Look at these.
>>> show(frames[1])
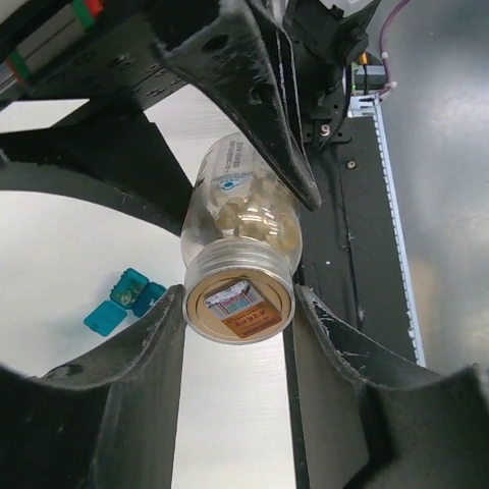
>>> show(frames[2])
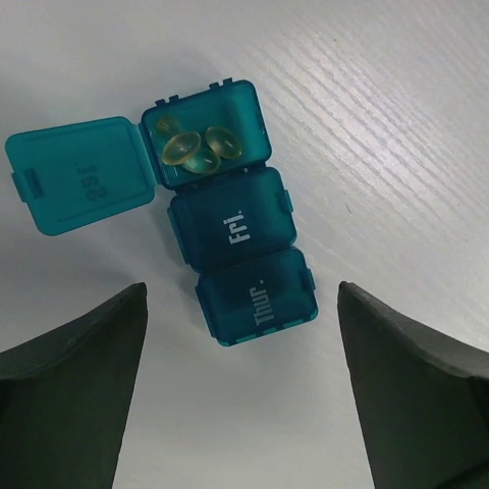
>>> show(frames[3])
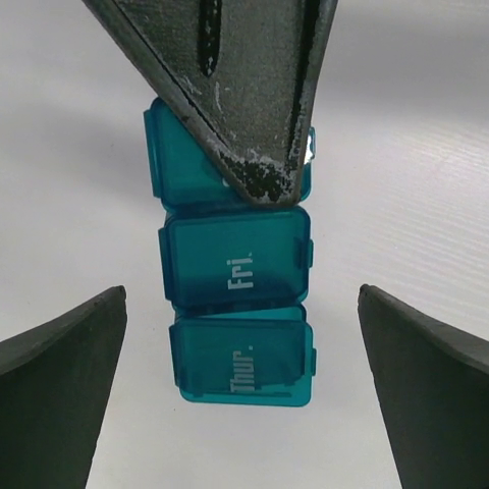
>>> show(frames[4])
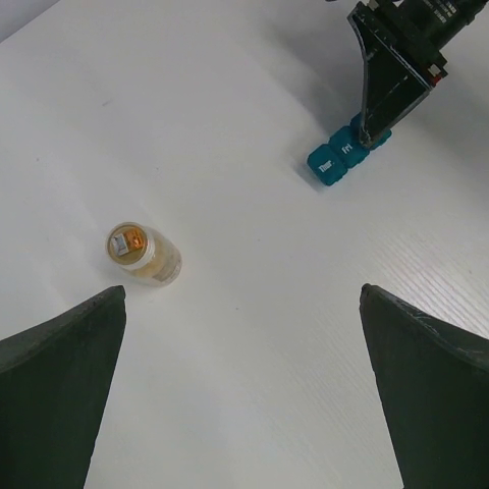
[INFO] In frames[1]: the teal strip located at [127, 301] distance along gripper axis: 14 cm
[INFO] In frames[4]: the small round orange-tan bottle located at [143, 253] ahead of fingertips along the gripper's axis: 13 cm
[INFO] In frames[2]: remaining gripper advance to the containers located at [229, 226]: 1 cm
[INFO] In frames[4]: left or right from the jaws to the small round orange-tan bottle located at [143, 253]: left
